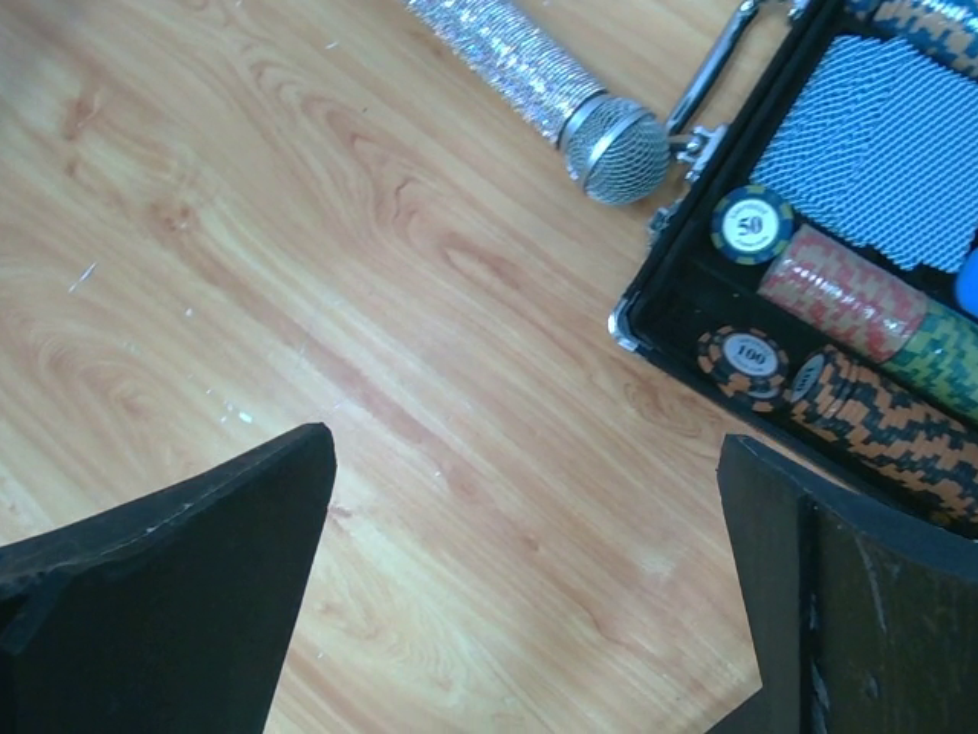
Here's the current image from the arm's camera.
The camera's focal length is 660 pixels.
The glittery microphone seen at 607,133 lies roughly 0.207 m from the fingertips.
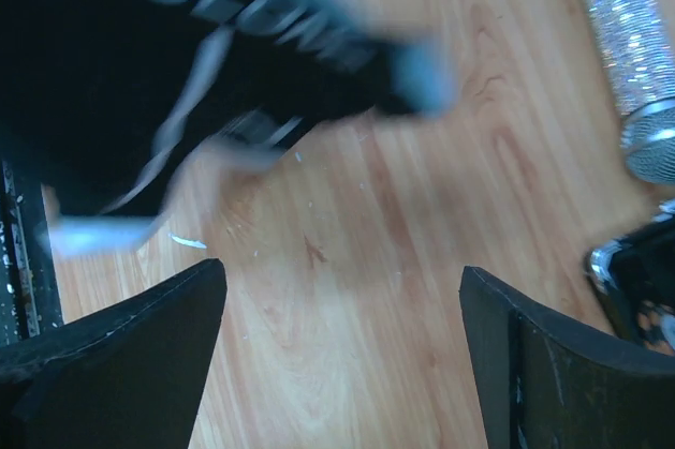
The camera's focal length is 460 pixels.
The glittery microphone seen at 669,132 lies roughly 0.241 m from the fingertips.
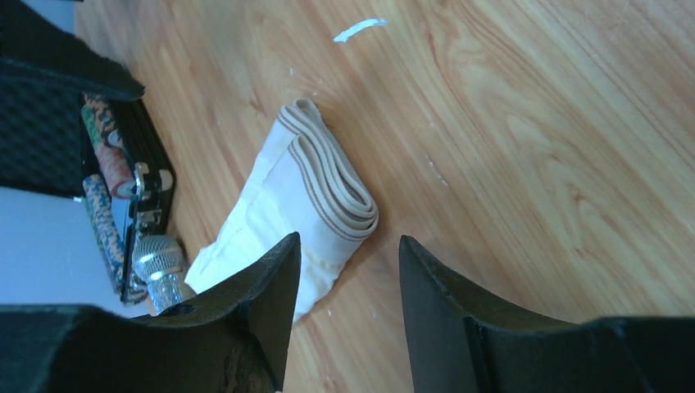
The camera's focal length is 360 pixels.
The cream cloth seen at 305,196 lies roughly 0.034 m from the fingertips.
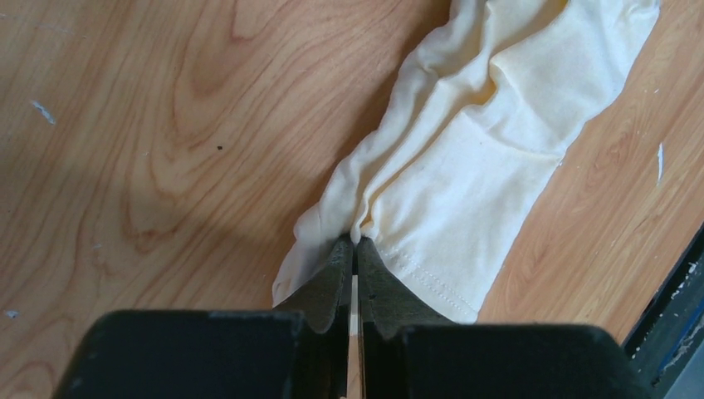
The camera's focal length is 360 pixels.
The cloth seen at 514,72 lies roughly 0.098 m from the fingertips.
